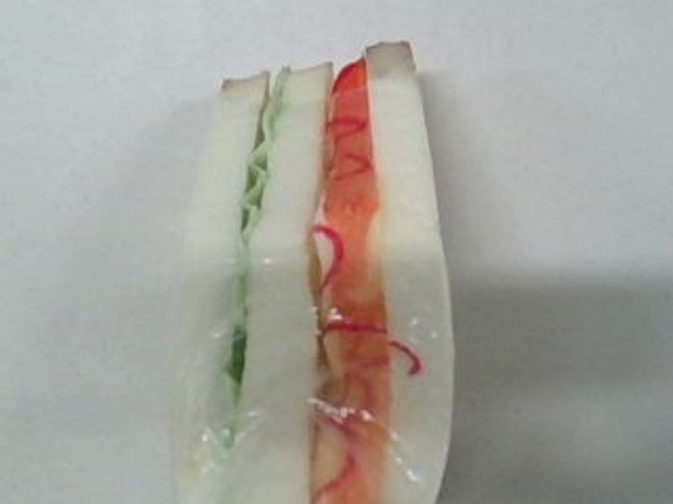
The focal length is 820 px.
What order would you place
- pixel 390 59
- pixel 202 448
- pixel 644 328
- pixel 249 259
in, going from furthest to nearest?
pixel 644 328, pixel 390 59, pixel 249 259, pixel 202 448

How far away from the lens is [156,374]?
23.1 cm

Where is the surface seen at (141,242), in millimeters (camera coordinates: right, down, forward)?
(-53, -2, 227)

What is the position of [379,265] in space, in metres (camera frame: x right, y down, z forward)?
(0.008, 0.003, 0.154)

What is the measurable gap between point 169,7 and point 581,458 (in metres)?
0.168

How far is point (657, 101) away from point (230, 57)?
0.373 ft

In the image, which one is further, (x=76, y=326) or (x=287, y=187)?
(x=76, y=326)

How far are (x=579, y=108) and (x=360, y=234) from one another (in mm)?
91

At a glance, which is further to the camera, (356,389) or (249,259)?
(249,259)

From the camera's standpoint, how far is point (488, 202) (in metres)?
0.221

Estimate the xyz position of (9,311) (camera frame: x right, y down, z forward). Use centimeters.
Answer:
(-9.1, 1.7, 23.1)

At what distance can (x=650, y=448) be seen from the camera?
22.7 cm

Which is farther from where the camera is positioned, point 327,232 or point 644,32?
point 644,32

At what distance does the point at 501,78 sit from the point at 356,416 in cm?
11.7

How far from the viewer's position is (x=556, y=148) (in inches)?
8.63

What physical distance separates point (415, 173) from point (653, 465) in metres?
0.123

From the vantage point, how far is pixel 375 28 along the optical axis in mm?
218

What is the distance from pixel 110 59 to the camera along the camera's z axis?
0.728 feet

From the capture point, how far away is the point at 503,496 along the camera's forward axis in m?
0.231

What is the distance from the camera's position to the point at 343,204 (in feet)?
0.543

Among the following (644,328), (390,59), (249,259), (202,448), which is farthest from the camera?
(644,328)

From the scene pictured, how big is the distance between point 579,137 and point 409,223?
0.268 ft

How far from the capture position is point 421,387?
0.140 metres
